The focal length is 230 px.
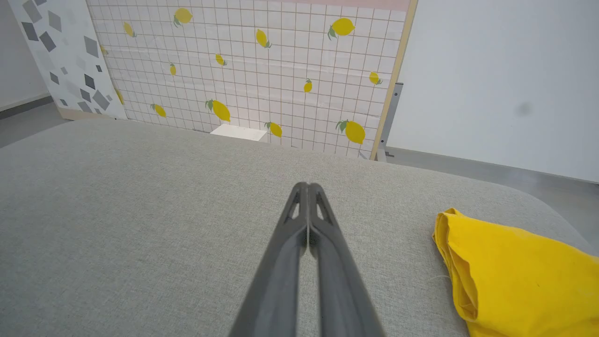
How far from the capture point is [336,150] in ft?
3.167

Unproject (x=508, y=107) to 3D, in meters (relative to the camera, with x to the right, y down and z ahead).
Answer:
(0.807, -0.234, 0.876)

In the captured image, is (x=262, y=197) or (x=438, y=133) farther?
(x=438, y=133)

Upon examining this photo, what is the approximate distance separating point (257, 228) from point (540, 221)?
422 millimetres

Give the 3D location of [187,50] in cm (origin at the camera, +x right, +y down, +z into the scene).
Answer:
(-44.8, -46.6, 90.6)

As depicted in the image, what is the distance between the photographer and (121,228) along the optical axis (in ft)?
0.881

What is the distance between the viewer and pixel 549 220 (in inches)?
13.66

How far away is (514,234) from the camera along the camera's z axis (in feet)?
0.833

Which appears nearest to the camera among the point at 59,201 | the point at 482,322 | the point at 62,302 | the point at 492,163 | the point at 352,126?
the point at 482,322

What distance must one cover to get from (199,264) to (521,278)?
1.050 ft

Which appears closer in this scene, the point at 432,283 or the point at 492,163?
the point at 432,283

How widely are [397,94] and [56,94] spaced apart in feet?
5.862

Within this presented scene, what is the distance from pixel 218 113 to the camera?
1.030 meters

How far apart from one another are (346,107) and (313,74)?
171 millimetres

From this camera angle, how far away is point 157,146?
0.431 meters

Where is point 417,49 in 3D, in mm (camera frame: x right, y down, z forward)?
(438, -440, 855)

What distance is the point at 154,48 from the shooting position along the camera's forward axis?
0.935 m

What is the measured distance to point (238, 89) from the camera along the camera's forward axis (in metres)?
0.942

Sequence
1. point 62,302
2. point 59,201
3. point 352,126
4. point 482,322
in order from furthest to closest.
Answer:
point 352,126
point 59,201
point 62,302
point 482,322

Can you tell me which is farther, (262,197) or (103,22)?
(103,22)

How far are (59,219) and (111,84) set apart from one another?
1121 mm

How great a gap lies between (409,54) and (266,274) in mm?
1020

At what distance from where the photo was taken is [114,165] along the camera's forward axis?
0.368 m
